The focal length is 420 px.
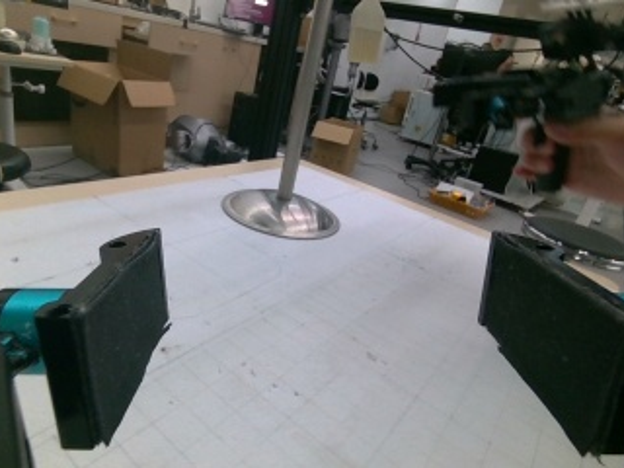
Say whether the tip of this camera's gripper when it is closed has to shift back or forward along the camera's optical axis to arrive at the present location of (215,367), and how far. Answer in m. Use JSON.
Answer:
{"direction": "forward", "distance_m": 0.151}

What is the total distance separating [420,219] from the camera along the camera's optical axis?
632 millimetres

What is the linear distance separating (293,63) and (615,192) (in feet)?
4.204

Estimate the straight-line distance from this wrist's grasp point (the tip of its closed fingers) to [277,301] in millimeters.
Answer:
242

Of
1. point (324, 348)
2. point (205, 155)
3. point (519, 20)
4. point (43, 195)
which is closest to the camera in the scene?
point (324, 348)

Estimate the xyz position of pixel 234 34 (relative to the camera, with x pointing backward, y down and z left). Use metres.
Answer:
(-3.158, -1.514, 0.586)

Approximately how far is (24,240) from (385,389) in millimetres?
315

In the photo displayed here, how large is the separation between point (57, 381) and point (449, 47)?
154.63 inches

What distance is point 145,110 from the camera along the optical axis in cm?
215.2

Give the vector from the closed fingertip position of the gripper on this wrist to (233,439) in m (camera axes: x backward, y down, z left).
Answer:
(-0.107, 0.102, 0.044)

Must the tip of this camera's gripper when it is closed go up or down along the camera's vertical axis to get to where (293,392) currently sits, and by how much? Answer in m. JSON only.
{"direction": "down", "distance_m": 0.091}

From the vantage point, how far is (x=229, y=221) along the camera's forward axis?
474 mm

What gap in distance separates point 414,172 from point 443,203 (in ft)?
2.559

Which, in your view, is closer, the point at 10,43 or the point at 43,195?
the point at 43,195

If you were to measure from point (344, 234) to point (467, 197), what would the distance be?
267.8cm

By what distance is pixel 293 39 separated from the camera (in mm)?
1442

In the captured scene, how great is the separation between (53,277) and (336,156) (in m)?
2.883

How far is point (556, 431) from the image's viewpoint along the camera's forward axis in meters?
0.285

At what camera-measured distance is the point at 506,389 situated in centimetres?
31.5

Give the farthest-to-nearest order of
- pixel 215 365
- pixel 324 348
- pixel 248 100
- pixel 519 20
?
pixel 248 100
pixel 519 20
pixel 324 348
pixel 215 365

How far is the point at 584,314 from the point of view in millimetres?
73

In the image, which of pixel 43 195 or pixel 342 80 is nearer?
pixel 43 195

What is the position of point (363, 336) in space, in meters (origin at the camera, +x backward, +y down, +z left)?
(-0.332, 0.080, -0.040)

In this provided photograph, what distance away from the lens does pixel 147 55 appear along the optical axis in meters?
2.339

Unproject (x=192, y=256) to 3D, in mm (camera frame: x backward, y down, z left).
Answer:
(-383, 21, 111)

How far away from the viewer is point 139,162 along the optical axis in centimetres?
226.7

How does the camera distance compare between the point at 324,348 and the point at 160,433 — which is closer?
the point at 160,433
